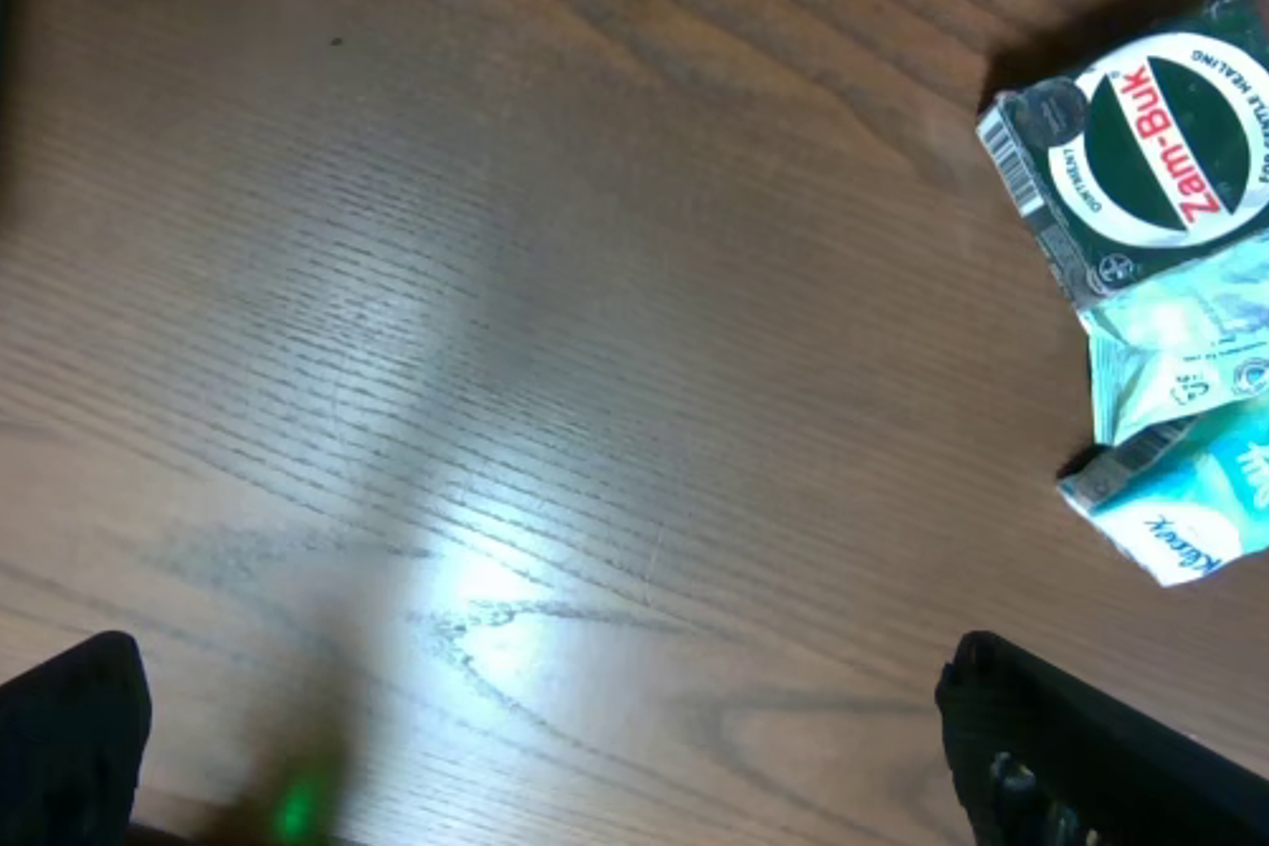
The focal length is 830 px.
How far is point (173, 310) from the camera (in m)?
0.27
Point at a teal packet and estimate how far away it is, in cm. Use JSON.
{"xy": [1219, 479], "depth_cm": 25.3}
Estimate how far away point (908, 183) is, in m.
0.25
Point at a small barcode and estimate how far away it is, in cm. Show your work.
Pixel: (994, 127)
Edge pixels: (987, 116), (1032, 212)
Apparent span = sqrt((1032 - 987)^2 + (212 - 116)^2) = 106 px
Physical span ≈ 3.0 cm
Distance = focal length * physical span / apparent span = 830 * 3.0 / 106 = 23.5 cm
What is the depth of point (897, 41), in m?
0.23
